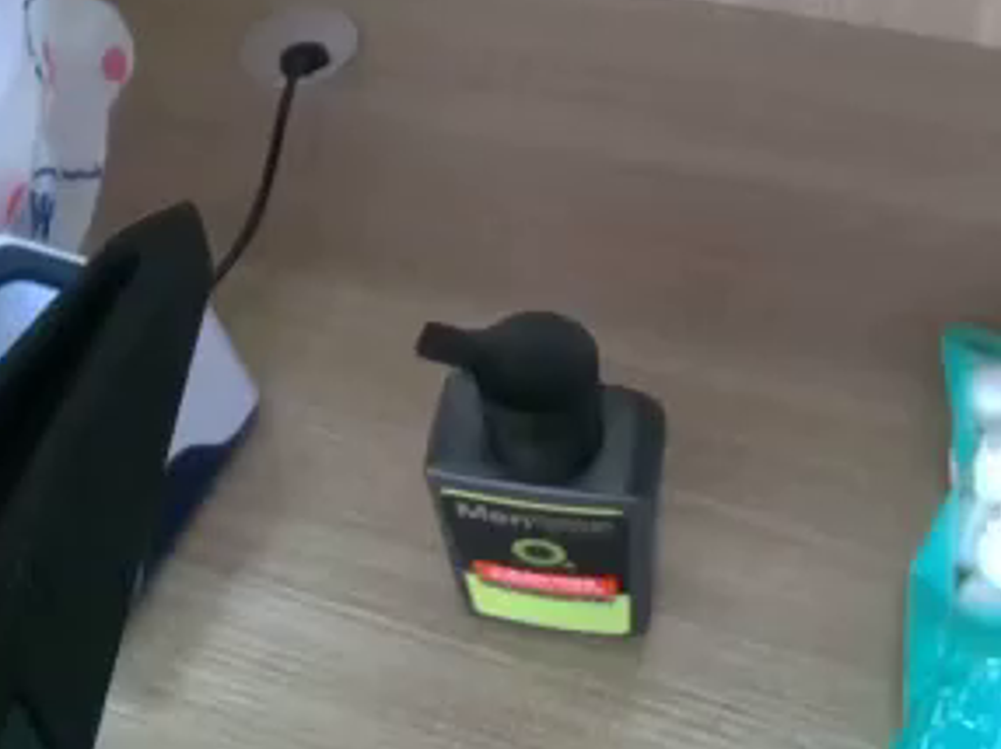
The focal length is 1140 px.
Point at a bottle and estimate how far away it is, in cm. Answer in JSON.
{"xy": [547, 439], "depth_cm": 30.0}
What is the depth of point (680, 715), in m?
0.375
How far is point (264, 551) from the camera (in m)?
0.410
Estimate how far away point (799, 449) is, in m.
0.434
